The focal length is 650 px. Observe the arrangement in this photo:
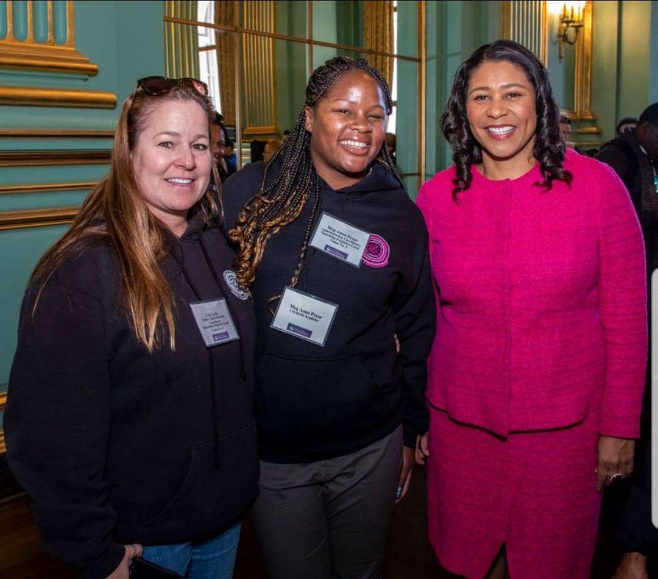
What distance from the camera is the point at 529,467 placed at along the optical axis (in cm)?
164

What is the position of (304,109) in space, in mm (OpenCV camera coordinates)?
(-63, -469, 1689)

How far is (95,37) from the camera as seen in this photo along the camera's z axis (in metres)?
3.41

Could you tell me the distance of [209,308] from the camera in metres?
1.28

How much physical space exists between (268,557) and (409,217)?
919 millimetres

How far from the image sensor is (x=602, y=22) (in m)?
8.46

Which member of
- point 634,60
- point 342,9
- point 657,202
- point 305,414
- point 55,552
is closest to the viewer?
point 55,552

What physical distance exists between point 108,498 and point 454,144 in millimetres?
1253

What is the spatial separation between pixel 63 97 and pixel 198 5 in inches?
80.7

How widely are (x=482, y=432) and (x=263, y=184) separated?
86cm

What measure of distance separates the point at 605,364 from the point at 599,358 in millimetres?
32

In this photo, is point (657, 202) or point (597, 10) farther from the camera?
point (597, 10)

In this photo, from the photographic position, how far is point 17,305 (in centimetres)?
314

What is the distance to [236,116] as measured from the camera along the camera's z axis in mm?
5105

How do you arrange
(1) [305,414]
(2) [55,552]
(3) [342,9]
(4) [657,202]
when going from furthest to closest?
1. (3) [342,9]
2. (4) [657,202]
3. (1) [305,414]
4. (2) [55,552]

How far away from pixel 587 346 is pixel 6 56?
2845 mm

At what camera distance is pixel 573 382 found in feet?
5.26

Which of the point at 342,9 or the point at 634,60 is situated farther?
the point at 634,60

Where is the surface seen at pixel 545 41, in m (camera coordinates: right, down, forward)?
(2.56, -2.93, 7.67)

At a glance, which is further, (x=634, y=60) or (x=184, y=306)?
(x=634, y=60)

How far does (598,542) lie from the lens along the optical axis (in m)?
2.64

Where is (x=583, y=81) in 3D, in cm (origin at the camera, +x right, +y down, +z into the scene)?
(330, -270, 841)

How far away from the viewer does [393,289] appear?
1610 millimetres
